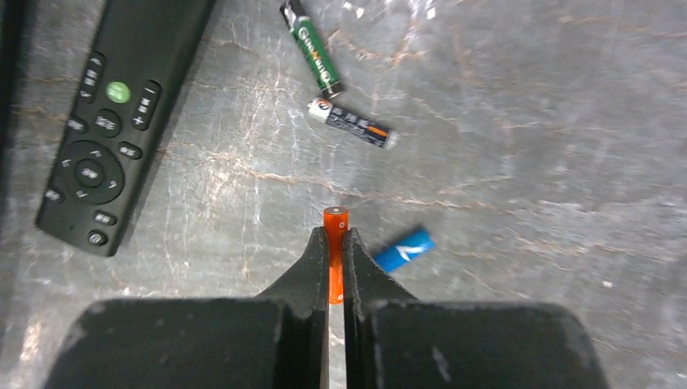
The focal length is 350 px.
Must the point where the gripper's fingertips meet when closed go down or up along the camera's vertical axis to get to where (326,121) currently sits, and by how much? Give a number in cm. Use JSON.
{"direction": "up", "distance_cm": 5.0}

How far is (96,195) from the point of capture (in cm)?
16.1

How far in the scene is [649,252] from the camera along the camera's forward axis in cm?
18.1

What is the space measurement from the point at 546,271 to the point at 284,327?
188 millimetres

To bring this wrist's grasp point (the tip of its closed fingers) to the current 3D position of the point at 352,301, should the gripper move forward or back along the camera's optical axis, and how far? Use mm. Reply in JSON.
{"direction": "back", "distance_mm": 73}

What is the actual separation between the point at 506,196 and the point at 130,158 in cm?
17.8

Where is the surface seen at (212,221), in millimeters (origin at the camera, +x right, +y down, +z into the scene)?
(-66, 13, 178)

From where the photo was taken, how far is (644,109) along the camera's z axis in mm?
162

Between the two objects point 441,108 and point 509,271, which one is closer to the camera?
point 441,108

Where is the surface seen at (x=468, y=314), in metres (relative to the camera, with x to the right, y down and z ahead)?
(0.012, 0.011, 0.033)

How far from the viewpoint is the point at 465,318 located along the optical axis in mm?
33

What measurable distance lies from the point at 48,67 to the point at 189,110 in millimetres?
66

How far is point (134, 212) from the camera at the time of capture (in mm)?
177

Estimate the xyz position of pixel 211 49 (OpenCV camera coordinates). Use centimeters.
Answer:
(-5.9, -6.6, 15.7)

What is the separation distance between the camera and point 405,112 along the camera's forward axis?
0.16 meters

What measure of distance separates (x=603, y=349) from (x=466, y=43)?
0.18 meters

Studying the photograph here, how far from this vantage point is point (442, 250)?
181 millimetres

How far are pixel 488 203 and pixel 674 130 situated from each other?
0.300 ft

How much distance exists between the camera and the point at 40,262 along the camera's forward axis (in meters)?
0.18

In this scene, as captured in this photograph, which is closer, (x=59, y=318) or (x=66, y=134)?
(x=66, y=134)

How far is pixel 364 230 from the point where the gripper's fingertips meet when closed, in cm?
3.2

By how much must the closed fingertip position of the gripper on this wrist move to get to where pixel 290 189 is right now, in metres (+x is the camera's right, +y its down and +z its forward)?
(-0.024, -0.020, 0.024)

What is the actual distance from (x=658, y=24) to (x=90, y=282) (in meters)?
0.30

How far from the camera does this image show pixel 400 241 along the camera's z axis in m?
0.17

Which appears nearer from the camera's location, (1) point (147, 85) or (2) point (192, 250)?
(1) point (147, 85)
